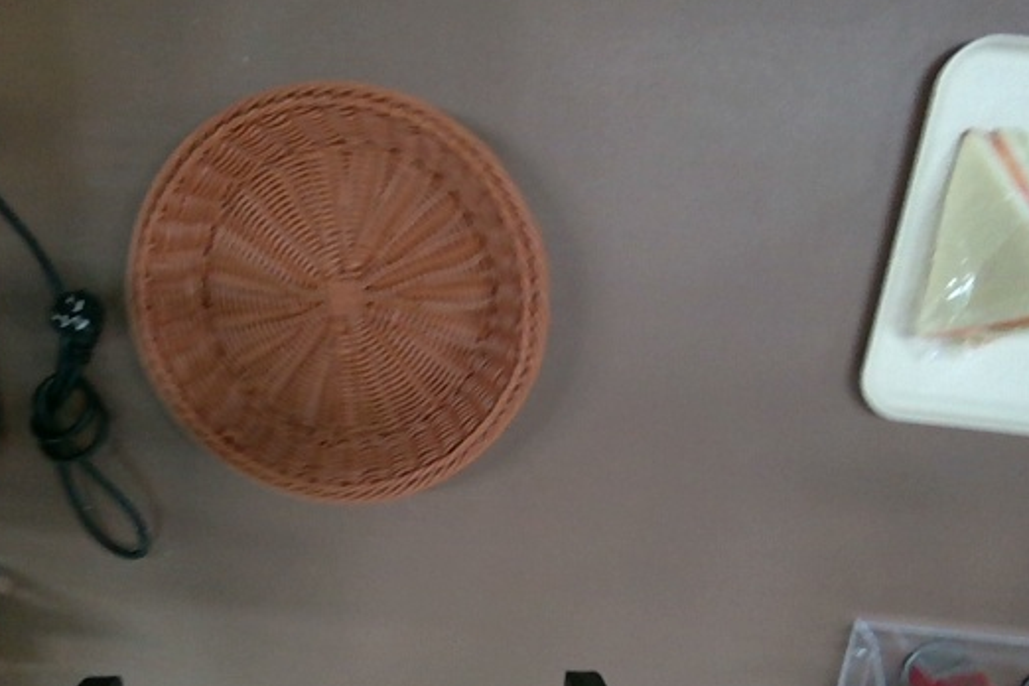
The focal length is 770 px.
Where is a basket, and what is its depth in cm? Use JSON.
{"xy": [340, 269], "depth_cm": 55.9}
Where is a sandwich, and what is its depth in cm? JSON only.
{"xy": [1006, 261], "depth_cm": 53.3}
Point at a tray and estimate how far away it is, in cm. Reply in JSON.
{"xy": [1010, 383], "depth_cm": 55.7}
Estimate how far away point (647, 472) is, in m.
0.599
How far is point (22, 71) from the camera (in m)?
0.551
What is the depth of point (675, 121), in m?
0.530
